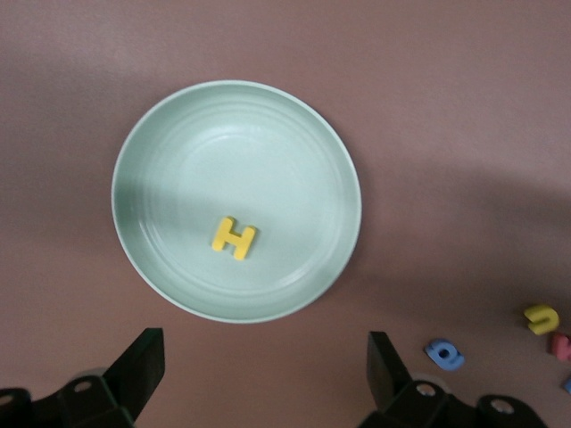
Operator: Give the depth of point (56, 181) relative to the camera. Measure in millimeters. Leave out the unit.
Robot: 298
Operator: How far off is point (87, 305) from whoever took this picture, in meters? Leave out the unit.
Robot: 0.329
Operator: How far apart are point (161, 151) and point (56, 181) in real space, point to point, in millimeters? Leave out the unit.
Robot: 101
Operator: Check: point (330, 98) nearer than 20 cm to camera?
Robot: Nope
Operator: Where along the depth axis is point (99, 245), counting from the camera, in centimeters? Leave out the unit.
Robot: 31.3
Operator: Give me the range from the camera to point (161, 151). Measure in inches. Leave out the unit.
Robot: 11.1
